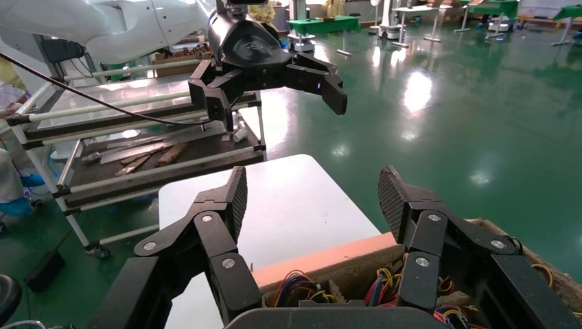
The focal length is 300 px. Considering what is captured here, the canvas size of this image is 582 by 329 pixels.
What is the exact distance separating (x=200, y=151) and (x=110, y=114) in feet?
1.678

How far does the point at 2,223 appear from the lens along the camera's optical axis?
2192mm

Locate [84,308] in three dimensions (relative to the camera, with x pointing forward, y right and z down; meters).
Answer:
(1.624, -1.142, 0.774)

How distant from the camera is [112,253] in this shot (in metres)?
1.952

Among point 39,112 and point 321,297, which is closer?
point 321,297

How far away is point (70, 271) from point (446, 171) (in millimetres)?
2753

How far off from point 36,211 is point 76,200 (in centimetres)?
109.6

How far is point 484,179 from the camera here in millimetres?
2294

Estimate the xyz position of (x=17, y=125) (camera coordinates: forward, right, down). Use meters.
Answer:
(1.351, -1.255, -0.192)

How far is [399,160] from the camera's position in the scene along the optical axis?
2.570 meters

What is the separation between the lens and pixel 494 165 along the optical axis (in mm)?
2447

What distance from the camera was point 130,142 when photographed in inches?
81.16

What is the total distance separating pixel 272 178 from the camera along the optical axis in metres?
1.095

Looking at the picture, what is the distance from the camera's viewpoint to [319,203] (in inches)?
38.03

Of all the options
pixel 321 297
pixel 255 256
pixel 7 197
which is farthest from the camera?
pixel 7 197

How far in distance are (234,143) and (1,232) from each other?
187.2 centimetres

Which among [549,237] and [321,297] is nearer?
[321,297]

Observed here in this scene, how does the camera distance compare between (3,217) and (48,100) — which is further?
(3,217)

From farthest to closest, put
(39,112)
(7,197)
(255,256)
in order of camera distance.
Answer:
(7,197) > (39,112) > (255,256)

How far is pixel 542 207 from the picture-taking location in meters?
2.022

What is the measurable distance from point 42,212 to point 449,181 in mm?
3190

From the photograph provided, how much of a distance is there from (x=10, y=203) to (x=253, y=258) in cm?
228.6

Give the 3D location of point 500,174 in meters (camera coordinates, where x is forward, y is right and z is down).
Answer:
(2.339, 1.636, 0.052)
